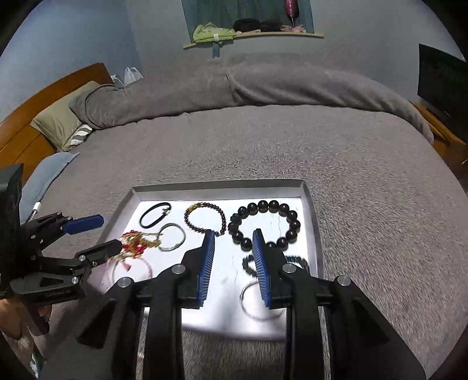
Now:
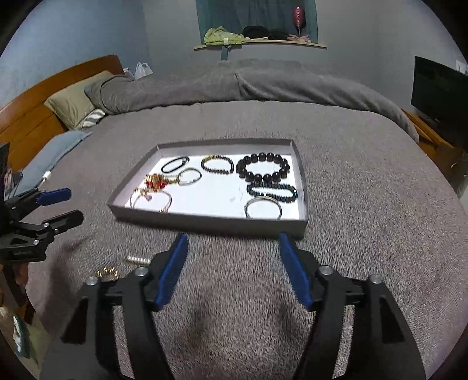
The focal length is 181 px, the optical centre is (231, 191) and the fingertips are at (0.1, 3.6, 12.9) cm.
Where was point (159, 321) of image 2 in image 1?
out of view
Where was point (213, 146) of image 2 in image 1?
[200, 190]
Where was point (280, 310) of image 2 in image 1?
out of view
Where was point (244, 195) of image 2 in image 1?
[239, 275]
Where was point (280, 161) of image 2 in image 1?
[287, 214]
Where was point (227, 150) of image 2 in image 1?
[217, 194]
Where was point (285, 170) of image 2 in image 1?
[294, 232]
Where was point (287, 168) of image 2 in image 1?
[297, 227]
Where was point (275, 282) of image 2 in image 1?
out of view
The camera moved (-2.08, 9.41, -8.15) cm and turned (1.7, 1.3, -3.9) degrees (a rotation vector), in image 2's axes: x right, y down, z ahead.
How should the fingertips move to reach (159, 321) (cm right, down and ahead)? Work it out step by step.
Match in image 1: out of view, so can't triangulate
Depth ≈ 14.0 cm
Right of the camera ≈ -7.4 cm
Down from the camera ≈ 13.5 cm
From the fingertips = (right, down, depth) - fingertips = (-7.4, 13.5, 14.0) - (0.1, 3.6, 12.9) = (-7.5, 9.9, 1.1) cm
Between the fingers? no
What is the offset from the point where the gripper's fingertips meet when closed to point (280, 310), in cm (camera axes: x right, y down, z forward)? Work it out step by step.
Match in image 1: out of view, so can't triangulate
Depth ≈ 14.2 cm
Right of the camera ≈ 4.7 cm
Down from the camera ≈ 11.6 cm
From the fingertips = (right, down, depth) - fingertips = (4.7, 11.6, 14.2) - (0.1, 3.6, 12.9) = (4.6, 8.0, 1.3) cm
Between the fingers? no
